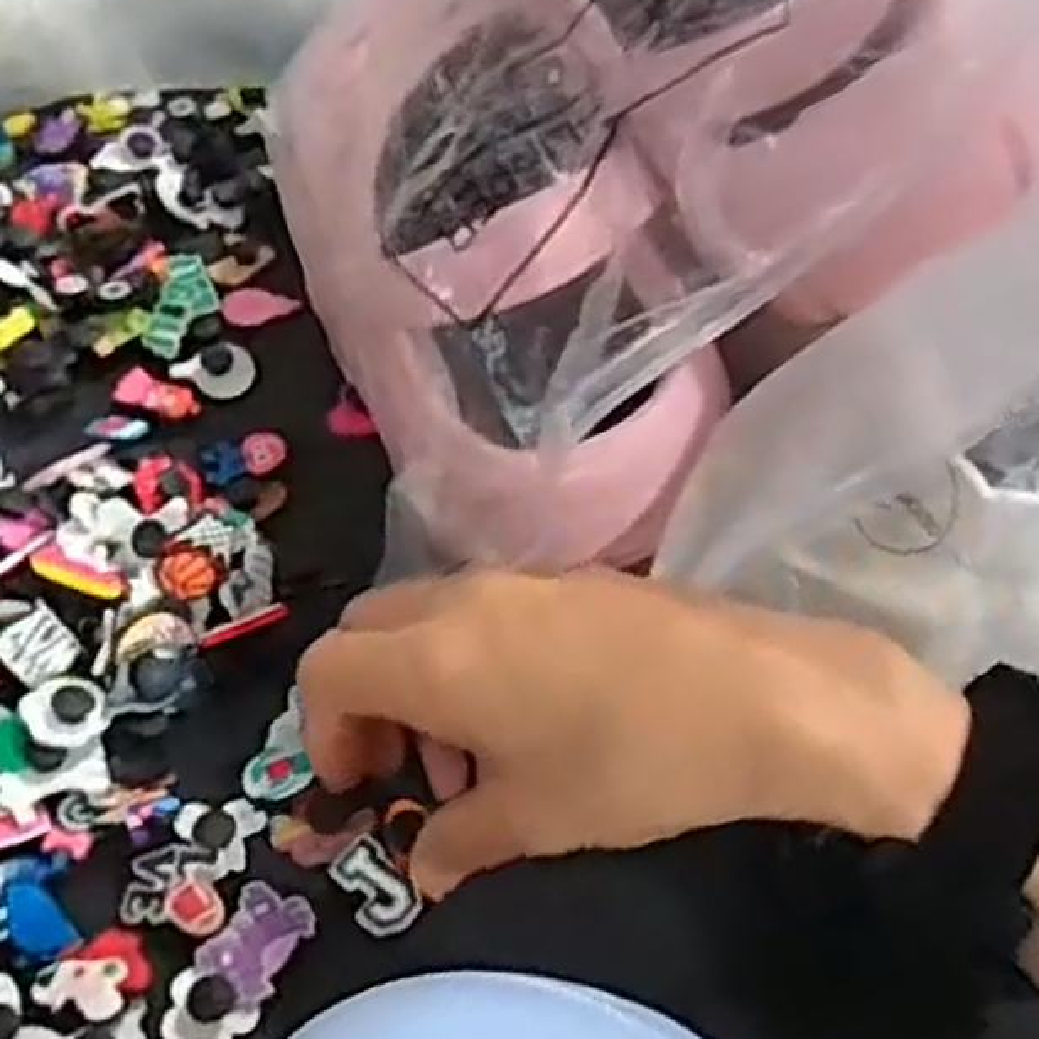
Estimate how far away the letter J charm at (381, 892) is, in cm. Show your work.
Edges: (343, 849), (405, 931)
True size ≈ 2.7 cm
Size in pixels = √((405 − 343)² + (931 − 849)²) = 103 px
Focal length ≈ 1340 px
Distance from the camera = focal length × true size ÷ size in pixels = 1340 × 2.7 ÷ 103 = 35.1 cm
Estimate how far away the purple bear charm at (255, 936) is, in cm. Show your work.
Edges: (311, 905), (239, 1003)
True size ≈ 3.1 cm
Size in pixels = √((311 − 239)² + (1003 − 905)²) = 122 px
Distance from the camera = focal length × true size ÷ size in pixels = 1340 × 3.1 ÷ 122 = 34.0 cm
